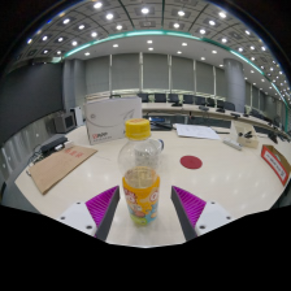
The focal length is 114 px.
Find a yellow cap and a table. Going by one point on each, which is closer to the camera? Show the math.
Yellow cap: at (138, 130), depth ≈ 12.5 cm
Table: at (221, 185), depth ≈ 28.3 cm
Compare the depths: 12.5 < 28.3
Closer: yellow cap
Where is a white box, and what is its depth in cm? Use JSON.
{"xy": [111, 118], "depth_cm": 56.0}
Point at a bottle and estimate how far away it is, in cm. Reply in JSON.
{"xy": [140, 173], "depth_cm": 13.5}
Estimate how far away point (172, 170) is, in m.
0.371
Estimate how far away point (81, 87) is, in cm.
392.3
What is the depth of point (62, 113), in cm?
340.3
